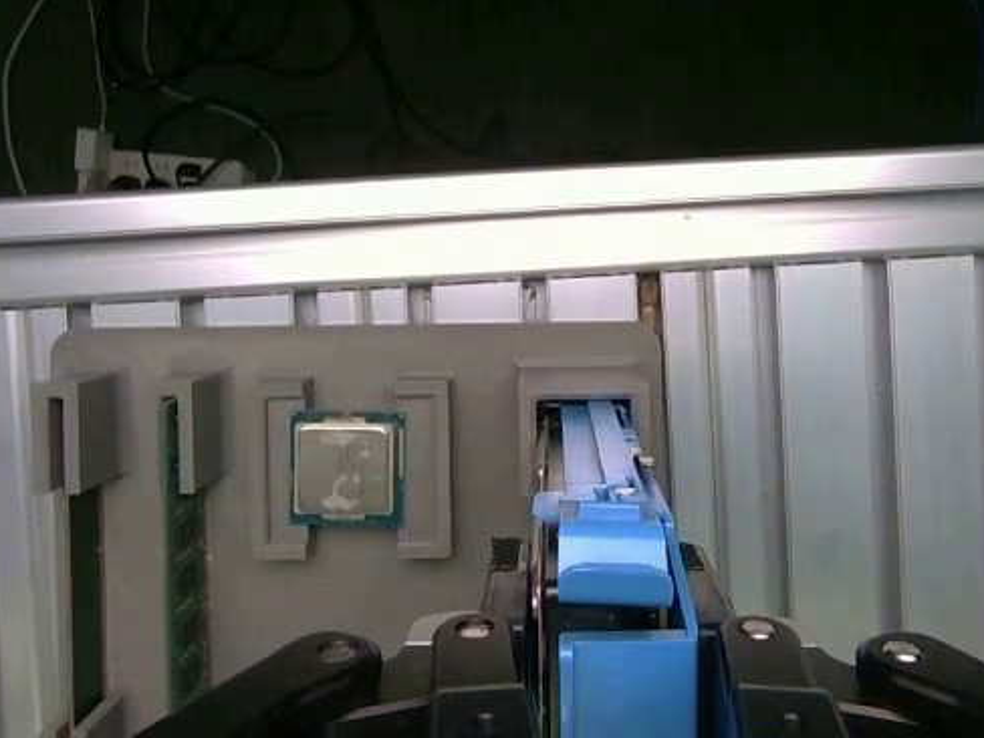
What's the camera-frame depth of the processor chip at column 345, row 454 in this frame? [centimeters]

25.8cm.

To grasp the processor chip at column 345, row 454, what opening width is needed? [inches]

1.4in.

